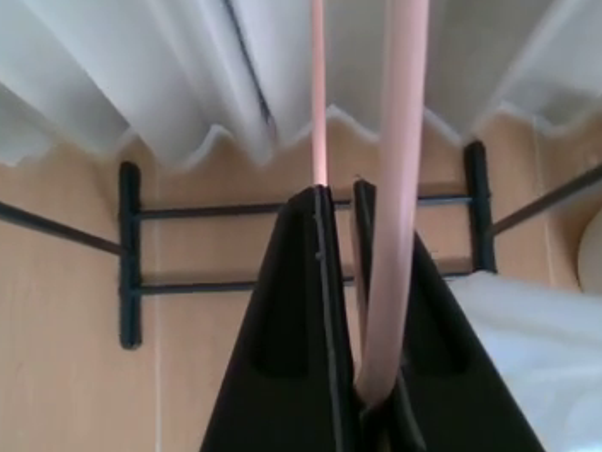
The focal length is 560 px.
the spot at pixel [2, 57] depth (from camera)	32.0 inches
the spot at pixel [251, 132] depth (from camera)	42.7 inches
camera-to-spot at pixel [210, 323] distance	47.2 inches
